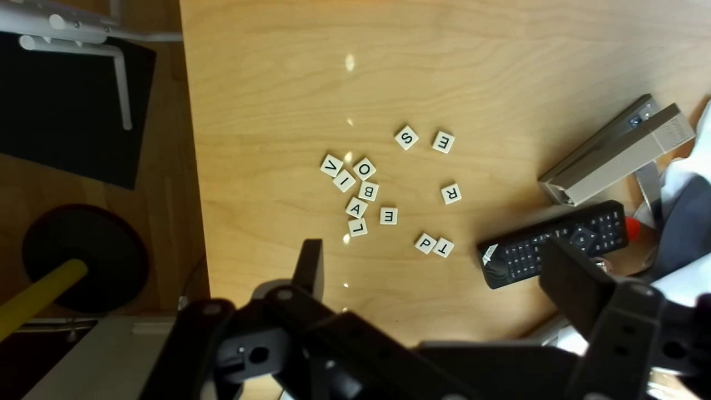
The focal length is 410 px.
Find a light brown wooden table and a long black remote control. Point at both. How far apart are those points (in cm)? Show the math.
Light brown wooden table: pixel (267, 100), depth ≈ 41.0 cm
Long black remote control: pixel (532, 253), depth ≈ 44.3 cm
Difference across the image ≈ 32.2 cm
Depth difference = 44.3 − 41.0 = 3.3 cm
Straight-line distance = √(difference across the image² + depth difference²) = √(32.2² + 3.3²) = 32.4 cm
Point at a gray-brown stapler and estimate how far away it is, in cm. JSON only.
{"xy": [616, 155], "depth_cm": 38.7}
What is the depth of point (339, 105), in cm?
41.4
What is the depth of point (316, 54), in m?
0.398
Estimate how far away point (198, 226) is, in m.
1.289
